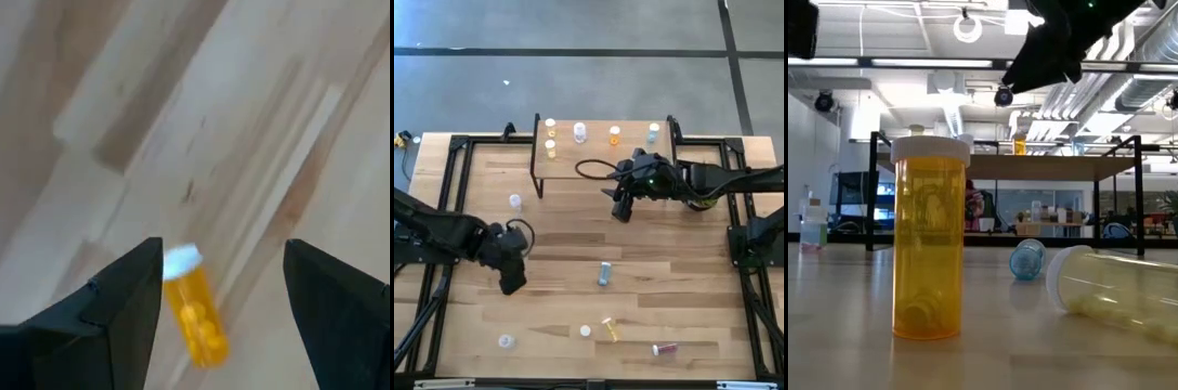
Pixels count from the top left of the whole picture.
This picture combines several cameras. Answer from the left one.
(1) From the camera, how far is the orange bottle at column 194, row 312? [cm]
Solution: 19.2 centimeters
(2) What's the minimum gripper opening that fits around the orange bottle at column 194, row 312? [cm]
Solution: 2.3 centimeters
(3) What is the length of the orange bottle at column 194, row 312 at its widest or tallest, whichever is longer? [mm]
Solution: 68 millimeters
